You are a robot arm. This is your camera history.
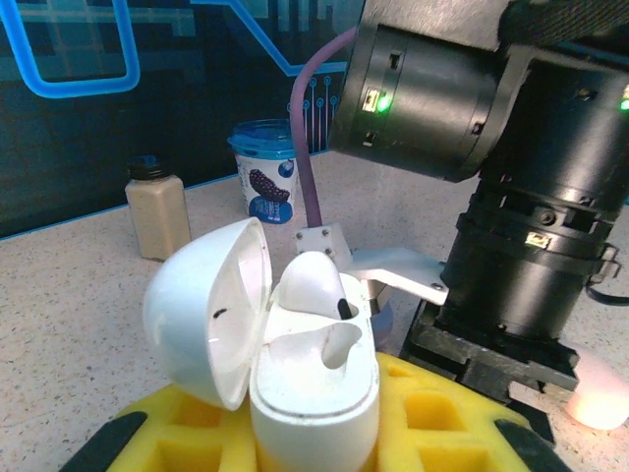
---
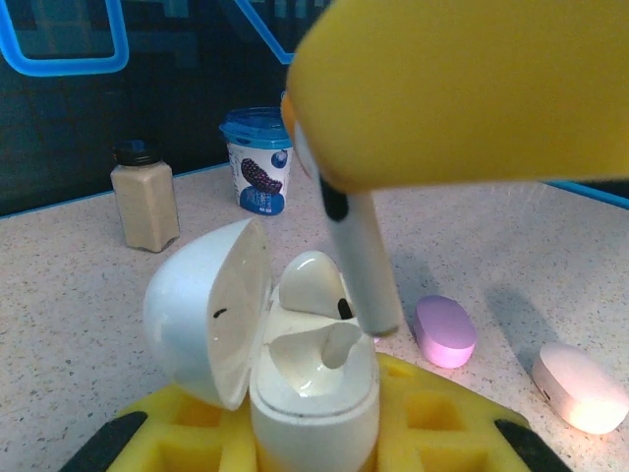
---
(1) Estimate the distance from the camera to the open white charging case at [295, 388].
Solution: 60 millimetres
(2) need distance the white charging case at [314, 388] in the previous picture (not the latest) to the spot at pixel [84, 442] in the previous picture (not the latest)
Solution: 248 millimetres
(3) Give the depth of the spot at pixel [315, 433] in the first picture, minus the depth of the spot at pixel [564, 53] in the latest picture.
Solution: 22 millimetres
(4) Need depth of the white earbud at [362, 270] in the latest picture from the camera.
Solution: 47 millimetres
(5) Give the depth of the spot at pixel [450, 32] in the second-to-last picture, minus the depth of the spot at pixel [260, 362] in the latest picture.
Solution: 65 millimetres
